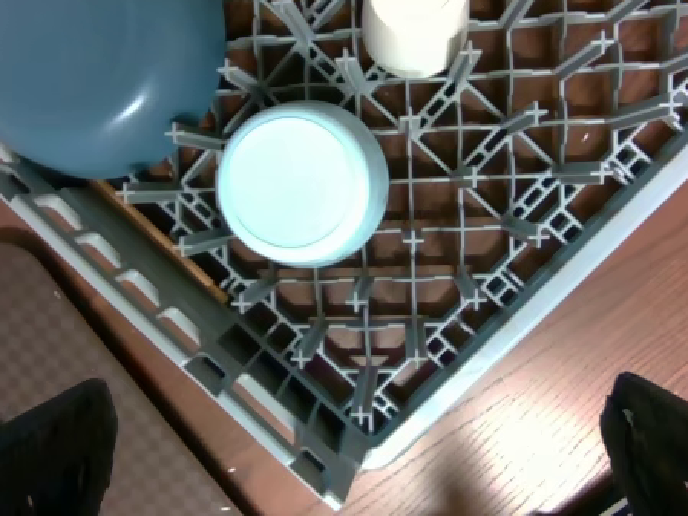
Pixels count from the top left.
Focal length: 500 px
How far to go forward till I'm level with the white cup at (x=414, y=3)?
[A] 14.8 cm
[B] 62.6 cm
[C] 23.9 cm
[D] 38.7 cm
C
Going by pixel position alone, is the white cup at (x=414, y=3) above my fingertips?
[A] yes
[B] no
A
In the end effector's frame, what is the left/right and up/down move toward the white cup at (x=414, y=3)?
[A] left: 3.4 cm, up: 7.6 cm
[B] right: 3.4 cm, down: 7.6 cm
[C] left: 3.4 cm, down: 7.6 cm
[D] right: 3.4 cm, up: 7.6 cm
D
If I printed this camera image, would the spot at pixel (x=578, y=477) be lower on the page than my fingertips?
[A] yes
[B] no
A
